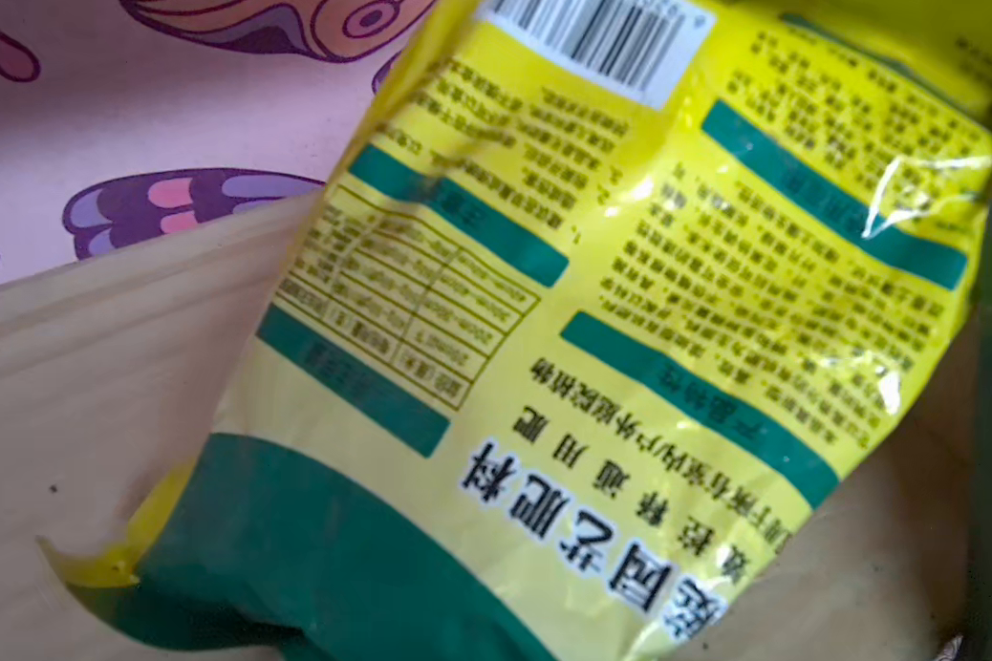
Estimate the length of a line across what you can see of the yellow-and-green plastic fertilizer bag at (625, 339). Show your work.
Real size ~ 8.3 cm
Edges: (346, 152), (841, 483)
Apparent size = sqrt((841 - 346)**2 + (483 - 152)**2) = 595 px
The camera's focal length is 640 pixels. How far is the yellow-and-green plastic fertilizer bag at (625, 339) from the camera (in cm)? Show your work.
Depth = focal length * real size / apparent size = 640 * 8.3 / 595 = 8.9 cm
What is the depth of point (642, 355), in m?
0.085
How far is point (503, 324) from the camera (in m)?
0.087
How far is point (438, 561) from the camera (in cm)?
8.6
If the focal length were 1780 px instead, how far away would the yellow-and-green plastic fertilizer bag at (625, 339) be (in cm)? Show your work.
Depth = focal length * real size / apparent size = 1780 * 8.3 / 595 = 24.8 cm
